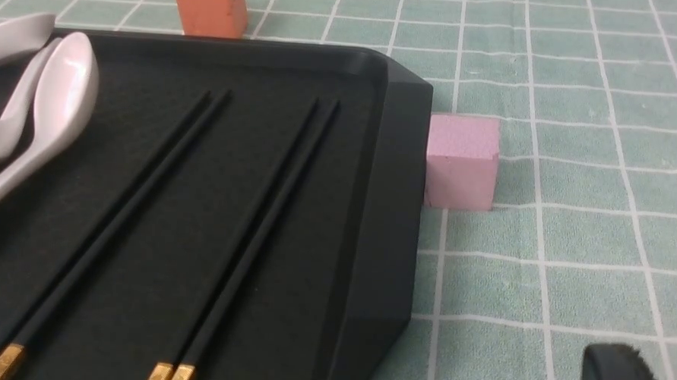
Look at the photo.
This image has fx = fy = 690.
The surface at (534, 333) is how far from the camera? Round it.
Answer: around 12in
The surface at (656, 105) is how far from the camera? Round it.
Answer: around 18in
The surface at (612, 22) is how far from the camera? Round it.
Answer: around 21in
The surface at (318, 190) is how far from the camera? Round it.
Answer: around 15in
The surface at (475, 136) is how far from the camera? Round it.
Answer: around 14in
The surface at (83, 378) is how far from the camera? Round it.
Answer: around 11in
